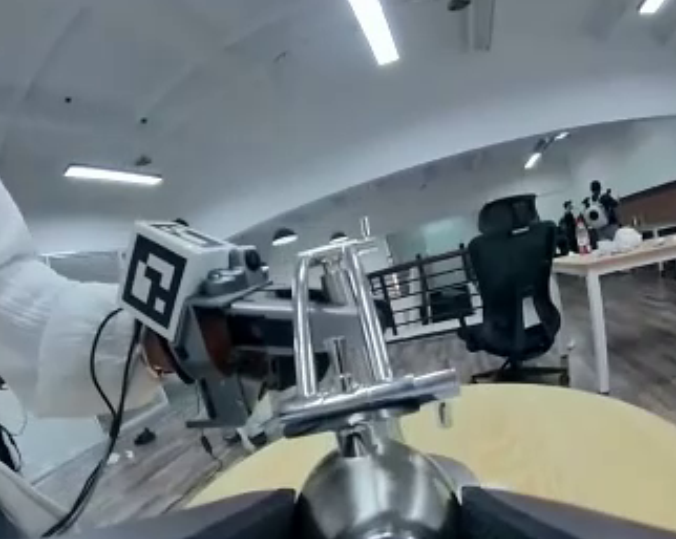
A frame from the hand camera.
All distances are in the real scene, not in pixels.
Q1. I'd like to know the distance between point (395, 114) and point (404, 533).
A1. 451 cm

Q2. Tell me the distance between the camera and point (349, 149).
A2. 424 cm

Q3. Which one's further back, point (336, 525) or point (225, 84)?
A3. point (225, 84)

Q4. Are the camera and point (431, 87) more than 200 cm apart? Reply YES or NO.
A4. YES

